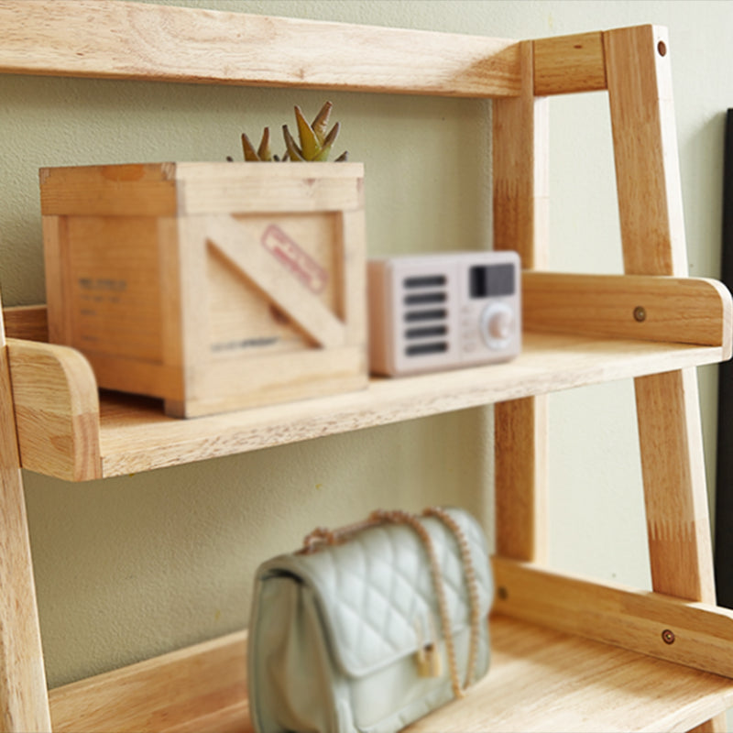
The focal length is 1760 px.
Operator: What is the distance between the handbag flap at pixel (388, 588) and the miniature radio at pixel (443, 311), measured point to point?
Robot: 0.25 meters
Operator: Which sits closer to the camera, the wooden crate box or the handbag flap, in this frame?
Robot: The wooden crate box
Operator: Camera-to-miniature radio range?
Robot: 1.41 meters
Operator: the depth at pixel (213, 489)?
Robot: 1.56 meters
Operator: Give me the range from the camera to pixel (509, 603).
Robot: 1.76 meters
